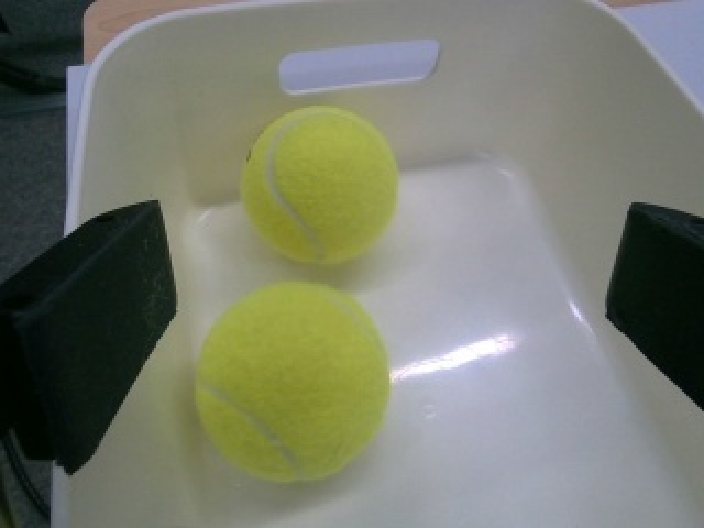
[INFO] more remote of the cream bin at pixel 665,133 and point 520,207: Point 520,207
[INFO] depth reading for point 124,342: 7.8 centimetres
[INFO] point 515,47 z-depth: 20.8 centimetres
[INFO] point 606,51 observed depth: 18.9 centimetres
[INFO] point 595,229 depth: 21.5 centimetres
[INFO] depth at point 476,106: 23.4 centimetres
[INFO] point 273,280 z-depth: 22.2 centimetres
